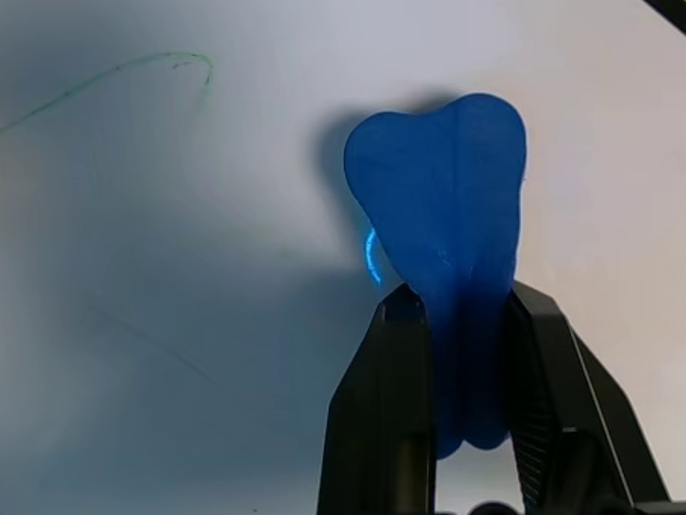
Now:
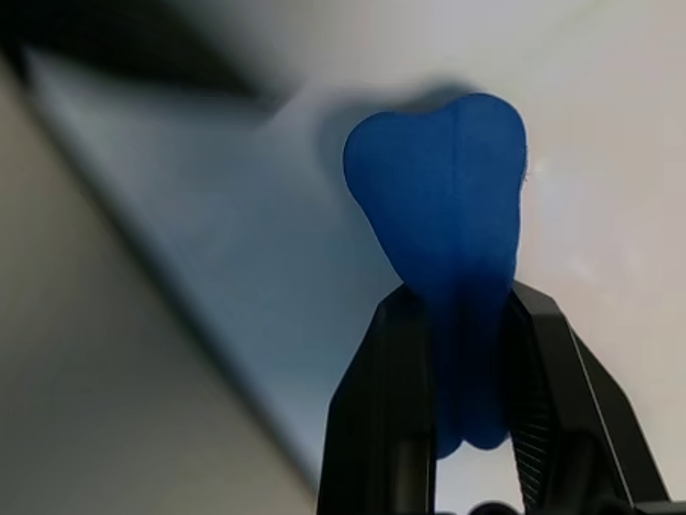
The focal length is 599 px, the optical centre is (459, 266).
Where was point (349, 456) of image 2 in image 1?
on the gripper
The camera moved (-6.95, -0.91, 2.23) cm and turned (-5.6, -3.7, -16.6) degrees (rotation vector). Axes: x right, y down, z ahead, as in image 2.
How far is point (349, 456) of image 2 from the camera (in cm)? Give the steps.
Same point in image 1: it moves with the camera, so can't triangulate
Depth by eye ≈ 8.0 cm
